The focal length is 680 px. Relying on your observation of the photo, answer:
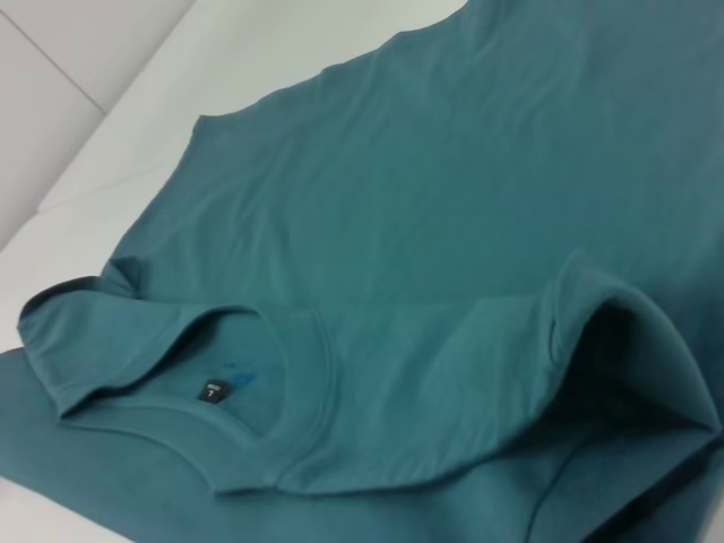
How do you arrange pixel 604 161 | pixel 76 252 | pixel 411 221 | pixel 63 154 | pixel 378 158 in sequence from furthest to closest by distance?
pixel 63 154 > pixel 76 252 > pixel 378 158 > pixel 411 221 > pixel 604 161

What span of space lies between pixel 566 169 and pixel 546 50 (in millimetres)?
111

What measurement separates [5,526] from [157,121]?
55.2cm

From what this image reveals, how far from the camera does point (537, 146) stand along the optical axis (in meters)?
0.370

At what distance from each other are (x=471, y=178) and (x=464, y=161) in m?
0.017

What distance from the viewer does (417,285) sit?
1.164 feet

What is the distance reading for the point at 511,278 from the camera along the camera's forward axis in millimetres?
324

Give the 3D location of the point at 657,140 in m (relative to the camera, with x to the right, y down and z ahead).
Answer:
(0.137, -0.063, 0.329)

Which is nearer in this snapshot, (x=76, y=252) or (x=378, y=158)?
(x=378, y=158)

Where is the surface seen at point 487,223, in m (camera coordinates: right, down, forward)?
(0.062, -0.026, 0.357)

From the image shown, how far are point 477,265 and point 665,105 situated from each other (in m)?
0.121

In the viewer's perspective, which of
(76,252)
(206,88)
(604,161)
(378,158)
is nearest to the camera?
(604,161)

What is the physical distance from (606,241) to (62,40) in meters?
0.981

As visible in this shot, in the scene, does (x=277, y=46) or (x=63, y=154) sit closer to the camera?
(x=277, y=46)

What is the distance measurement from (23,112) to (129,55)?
21.2 centimetres

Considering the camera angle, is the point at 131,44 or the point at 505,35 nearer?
the point at 505,35

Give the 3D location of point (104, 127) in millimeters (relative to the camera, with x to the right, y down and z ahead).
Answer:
(-392, -218, 1027)

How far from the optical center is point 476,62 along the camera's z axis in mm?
460

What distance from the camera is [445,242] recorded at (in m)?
0.365

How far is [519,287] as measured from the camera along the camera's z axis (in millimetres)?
318

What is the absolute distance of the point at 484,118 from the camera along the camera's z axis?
414 millimetres

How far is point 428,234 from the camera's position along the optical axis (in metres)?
0.377

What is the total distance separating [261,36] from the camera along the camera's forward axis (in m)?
0.836
